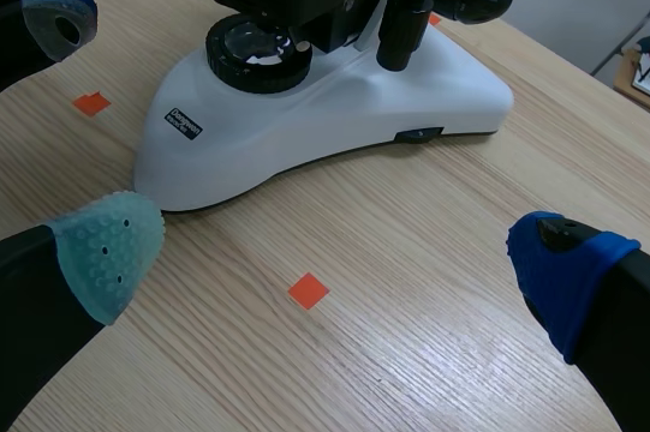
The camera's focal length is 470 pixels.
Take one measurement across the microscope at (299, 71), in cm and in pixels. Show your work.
Actual size ≈ 24.1 cm
Opposite edges: (171, 71), (489, 71)
Size in pixels = 489 − 171 = 318 px
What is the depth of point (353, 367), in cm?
28.4
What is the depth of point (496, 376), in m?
0.301
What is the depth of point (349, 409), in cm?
27.1
